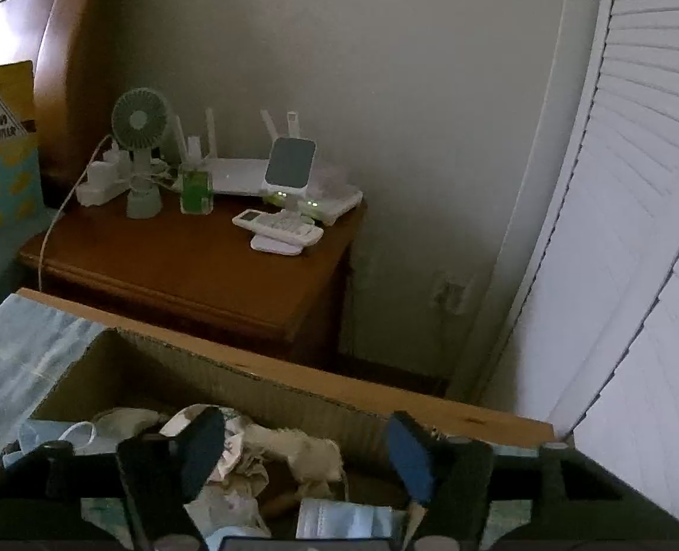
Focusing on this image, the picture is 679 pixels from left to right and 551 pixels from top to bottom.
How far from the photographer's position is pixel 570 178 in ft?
2.109

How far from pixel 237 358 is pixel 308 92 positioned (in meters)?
0.575

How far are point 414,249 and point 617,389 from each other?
59.8 centimetres

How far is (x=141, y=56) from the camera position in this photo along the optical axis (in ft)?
2.551

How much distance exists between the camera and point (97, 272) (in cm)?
54.5

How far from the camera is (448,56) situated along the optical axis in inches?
26.46

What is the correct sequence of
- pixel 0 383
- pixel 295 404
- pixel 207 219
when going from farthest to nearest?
pixel 207 219
pixel 0 383
pixel 295 404

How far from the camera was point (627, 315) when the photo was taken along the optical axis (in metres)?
0.300

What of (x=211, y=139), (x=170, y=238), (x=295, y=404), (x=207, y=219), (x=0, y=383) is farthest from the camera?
(x=211, y=139)

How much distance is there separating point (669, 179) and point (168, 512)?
17.08 inches

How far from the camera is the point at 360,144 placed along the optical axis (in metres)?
0.790

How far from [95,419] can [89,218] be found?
1.716ft

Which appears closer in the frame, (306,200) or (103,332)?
(103,332)

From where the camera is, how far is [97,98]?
727 mm

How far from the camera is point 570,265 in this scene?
0.574 meters

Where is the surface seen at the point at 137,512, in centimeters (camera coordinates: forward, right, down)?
(5.7, -3.2, 3.7)

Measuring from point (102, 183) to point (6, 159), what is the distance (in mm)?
201

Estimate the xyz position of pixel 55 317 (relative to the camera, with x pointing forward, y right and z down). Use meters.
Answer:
(0.375, -0.283, 0.037)

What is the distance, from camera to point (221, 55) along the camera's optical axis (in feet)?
2.474

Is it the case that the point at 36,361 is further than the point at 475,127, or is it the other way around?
the point at 475,127

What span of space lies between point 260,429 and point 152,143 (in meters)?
0.566

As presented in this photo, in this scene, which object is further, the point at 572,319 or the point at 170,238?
the point at 170,238

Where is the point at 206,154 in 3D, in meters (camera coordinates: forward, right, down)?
(0.855, -0.268, -0.253)
